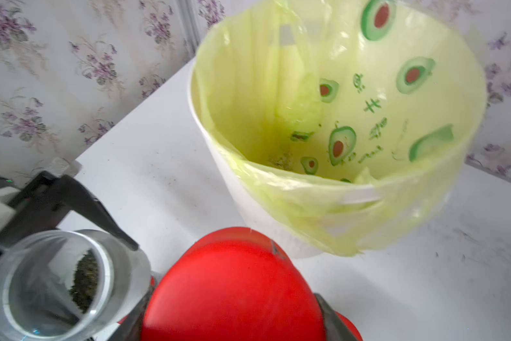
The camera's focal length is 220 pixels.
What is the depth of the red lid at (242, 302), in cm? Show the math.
True span ~ 5.9 cm
Edges: (149, 302), (316, 302)
Span in pixels = 316 - 149 = 167 px
Depth = focal length * true span / span in pixels = 220 * 5.9 / 167 = 7.8 cm
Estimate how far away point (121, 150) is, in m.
0.609
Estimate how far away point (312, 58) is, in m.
0.306
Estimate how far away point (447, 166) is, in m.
0.149
